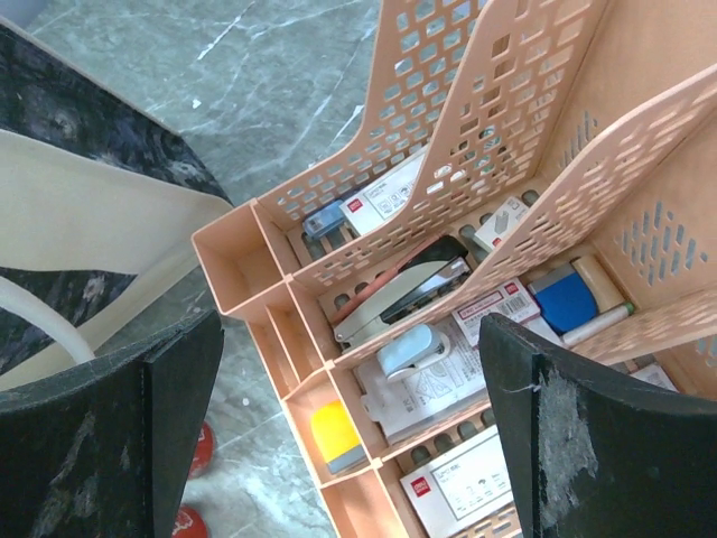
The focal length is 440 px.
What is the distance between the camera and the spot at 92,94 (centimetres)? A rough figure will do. 40
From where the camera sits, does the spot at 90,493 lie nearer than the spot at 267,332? Yes
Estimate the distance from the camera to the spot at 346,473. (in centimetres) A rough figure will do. 35
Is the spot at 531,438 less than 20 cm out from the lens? Yes
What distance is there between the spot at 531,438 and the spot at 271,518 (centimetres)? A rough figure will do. 38
